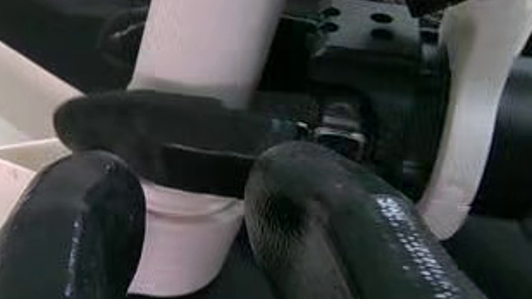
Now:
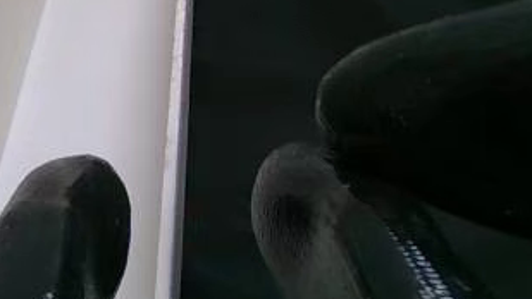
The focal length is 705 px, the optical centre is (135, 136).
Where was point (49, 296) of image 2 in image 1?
on the gripper
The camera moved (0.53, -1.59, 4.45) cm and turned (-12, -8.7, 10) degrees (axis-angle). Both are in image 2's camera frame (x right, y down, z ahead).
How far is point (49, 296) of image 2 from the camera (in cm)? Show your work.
In image 1: it moves with the camera, so can't triangulate
Depth by eye ~ 6.6 cm
